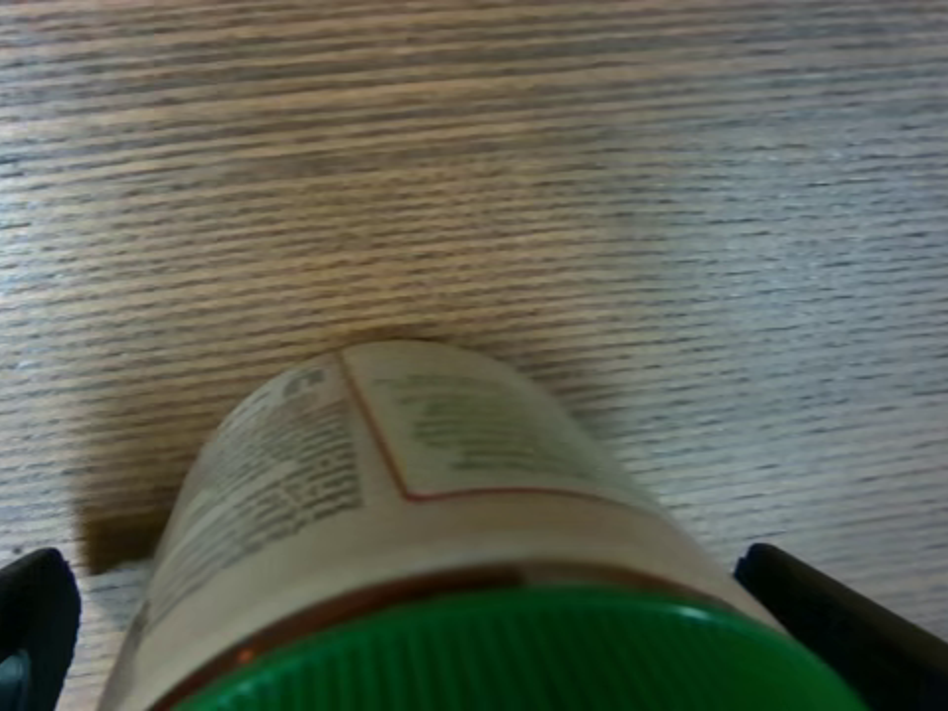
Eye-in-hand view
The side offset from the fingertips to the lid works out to 10 mm right.
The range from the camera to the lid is 49 mm.
